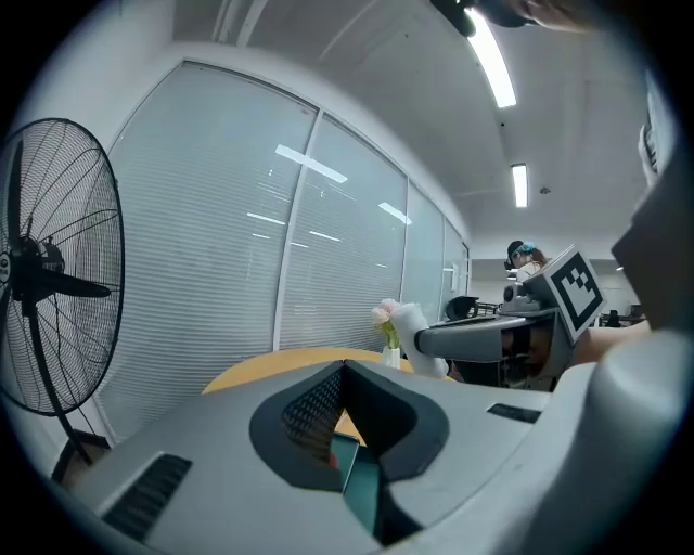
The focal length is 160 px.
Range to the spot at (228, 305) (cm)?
67.5 cm
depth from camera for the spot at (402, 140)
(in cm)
162.3 cm
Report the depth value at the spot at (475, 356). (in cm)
11.2 cm
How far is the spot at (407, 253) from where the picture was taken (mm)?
1587 mm
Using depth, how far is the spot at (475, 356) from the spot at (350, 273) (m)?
1.030 m
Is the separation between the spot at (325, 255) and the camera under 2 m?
Yes
